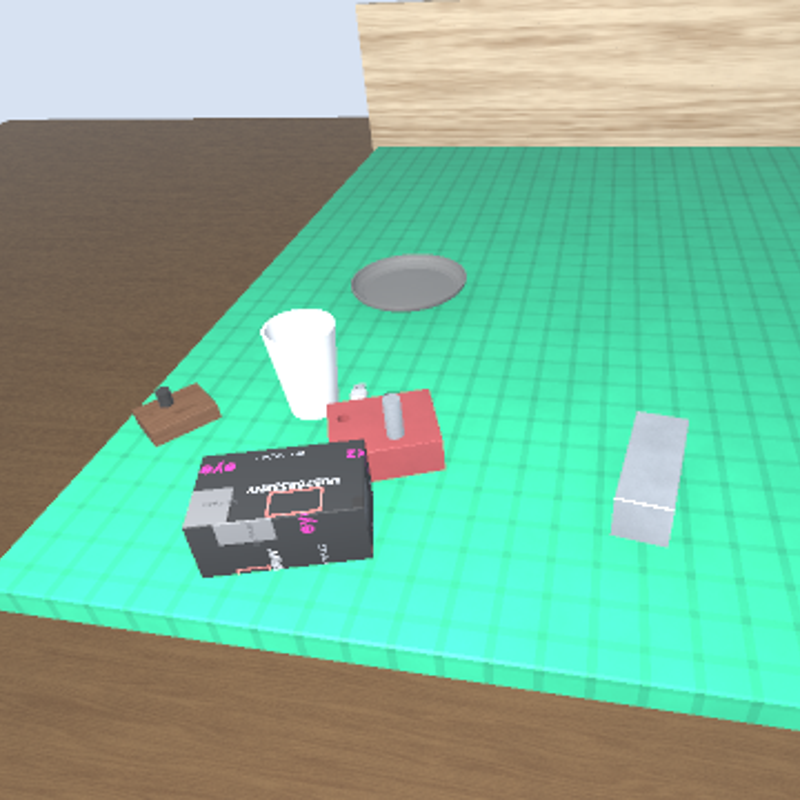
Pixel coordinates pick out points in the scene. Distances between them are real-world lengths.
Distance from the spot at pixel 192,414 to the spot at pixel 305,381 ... 12.6 centimeters
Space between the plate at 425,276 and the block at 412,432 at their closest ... 19.9 centimeters
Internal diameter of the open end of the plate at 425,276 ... 14.8 centimeters
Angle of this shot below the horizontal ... 36°
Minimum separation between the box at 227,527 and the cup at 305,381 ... 10.3 centimeters
